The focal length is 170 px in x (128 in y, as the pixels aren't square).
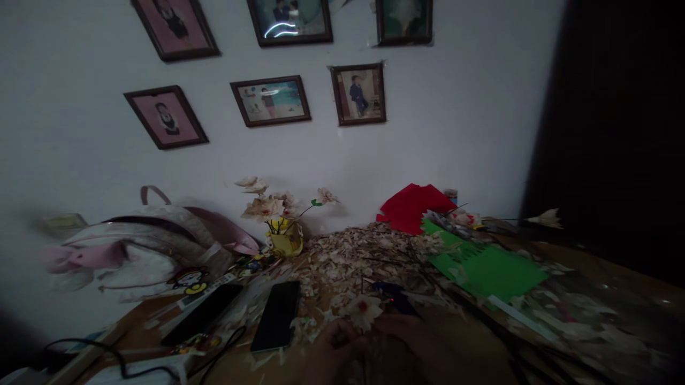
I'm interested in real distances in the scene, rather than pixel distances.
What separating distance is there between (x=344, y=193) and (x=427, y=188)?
31.9cm

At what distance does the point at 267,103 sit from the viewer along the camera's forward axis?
1.646 ft

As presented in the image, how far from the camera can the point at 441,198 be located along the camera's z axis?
64.3 centimetres

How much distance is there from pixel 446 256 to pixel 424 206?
0.843 feet

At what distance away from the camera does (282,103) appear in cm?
50.2

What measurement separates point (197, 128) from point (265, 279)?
0.63 meters

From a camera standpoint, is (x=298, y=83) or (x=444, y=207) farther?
(x=444, y=207)

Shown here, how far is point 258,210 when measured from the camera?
35.5 cm

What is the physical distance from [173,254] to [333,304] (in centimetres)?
40.5

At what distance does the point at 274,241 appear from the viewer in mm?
548

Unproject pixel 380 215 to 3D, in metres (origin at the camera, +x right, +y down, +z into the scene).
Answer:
(0.143, 0.126, 0.627)

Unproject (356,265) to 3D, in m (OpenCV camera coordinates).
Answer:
(0.040, 0.282, 0.476)

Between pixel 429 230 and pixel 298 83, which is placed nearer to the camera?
pixel 298 83

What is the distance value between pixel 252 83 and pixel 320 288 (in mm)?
766

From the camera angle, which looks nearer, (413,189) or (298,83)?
(298,83)

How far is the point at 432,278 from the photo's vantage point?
1.342ft

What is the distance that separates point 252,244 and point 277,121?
595 millimetres

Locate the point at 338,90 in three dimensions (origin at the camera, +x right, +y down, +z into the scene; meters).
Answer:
(-0.013, -0.400, 0.502)

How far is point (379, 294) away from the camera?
1.152 feet

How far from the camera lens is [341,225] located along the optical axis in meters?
0.68

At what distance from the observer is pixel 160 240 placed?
15.36 inches
